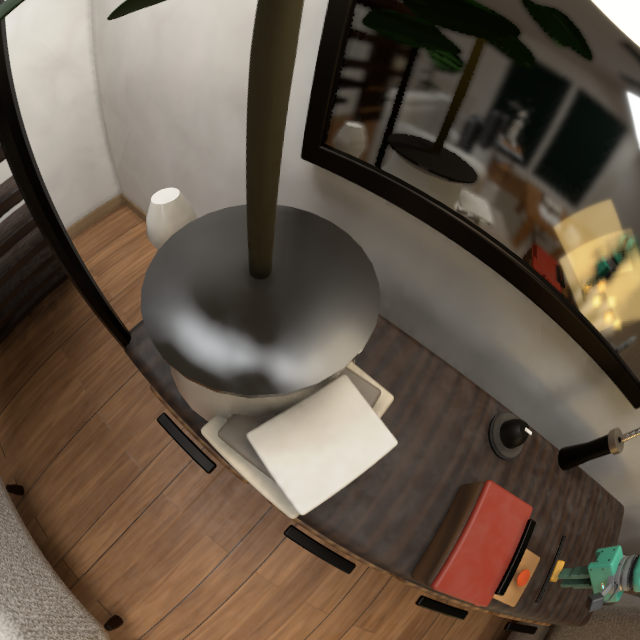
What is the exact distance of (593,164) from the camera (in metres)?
0.262

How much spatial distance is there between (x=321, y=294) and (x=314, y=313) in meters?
0.031

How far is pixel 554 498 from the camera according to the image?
443 millimetres

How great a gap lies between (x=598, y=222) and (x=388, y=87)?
0.477m

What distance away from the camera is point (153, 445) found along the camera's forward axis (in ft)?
3.374

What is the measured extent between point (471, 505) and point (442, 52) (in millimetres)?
804

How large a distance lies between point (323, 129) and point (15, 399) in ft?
6.650

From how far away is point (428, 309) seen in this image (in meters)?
0.796

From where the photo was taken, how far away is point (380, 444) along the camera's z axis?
37.8 cm

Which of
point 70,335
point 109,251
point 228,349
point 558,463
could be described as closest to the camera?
point 228,349

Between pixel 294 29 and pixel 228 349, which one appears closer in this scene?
pixel 294 29

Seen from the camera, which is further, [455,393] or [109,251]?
[109,251]

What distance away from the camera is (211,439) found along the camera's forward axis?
380 mm

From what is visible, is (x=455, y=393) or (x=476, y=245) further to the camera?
(x=455, y=393)

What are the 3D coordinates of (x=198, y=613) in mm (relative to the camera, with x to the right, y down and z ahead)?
(-513, 1240, 638)

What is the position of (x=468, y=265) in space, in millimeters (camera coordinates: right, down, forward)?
(367, -135, 622)

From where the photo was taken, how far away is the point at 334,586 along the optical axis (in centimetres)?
81.8

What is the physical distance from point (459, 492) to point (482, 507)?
0.087 metres

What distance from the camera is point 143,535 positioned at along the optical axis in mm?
791

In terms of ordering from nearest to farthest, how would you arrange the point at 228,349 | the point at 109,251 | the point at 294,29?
the point at 294,29, the point at 228,349, the point at 109,251

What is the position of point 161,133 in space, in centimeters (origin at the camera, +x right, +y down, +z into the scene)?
(-75.3, -88.6, 98.4)

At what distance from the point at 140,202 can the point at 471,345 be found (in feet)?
7.186

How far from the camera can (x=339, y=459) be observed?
1.177 ft
